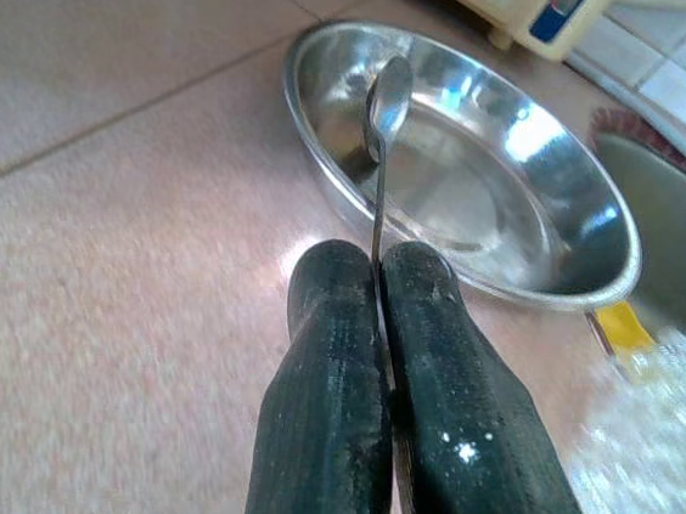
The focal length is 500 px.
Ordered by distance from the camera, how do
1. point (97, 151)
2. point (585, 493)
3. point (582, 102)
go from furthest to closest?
point (582, 102) > point (97, 151) > point (585, 493)

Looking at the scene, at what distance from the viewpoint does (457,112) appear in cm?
26.4

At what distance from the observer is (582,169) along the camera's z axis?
0.796 feet

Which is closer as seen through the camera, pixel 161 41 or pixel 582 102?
pixel 161 41

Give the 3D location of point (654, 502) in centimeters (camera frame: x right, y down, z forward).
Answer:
(8.5, 6.7, 13.4)

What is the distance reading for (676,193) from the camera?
0.420 metres

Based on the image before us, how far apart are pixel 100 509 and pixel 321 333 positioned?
0.255 ft

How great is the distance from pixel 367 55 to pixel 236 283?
0.465 feet

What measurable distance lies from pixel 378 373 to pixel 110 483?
8.2 centimetres

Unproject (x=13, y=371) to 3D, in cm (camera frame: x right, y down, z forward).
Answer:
(-7.8, 2.7, 11.5)

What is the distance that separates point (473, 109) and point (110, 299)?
0.678ft

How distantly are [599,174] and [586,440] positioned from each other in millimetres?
146

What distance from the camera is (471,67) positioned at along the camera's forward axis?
0.830 feet

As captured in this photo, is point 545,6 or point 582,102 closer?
point 545,6

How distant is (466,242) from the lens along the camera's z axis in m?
0.217

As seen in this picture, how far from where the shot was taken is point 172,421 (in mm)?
123

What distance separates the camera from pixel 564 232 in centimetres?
23.7

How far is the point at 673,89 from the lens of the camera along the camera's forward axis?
0.451m

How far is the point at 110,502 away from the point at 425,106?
0.227 m

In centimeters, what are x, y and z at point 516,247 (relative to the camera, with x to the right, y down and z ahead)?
(8.1, -0.5, 22.9)

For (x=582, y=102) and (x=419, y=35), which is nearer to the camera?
(x=419, y=35)

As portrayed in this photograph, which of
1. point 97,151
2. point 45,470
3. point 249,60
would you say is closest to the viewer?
point 45,470

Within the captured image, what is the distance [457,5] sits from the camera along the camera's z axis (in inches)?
14.94
